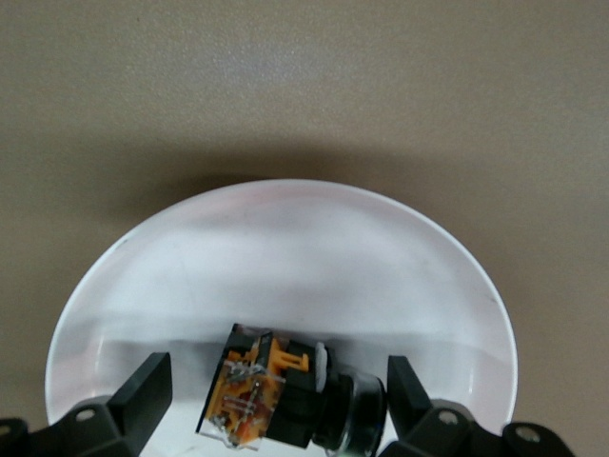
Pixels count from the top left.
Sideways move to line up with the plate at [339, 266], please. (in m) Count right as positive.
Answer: 0.024
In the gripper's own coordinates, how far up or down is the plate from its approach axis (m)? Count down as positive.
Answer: -0.047
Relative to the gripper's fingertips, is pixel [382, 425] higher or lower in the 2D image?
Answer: lower
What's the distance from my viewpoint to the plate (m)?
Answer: 0.149
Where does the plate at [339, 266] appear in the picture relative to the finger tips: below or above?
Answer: above
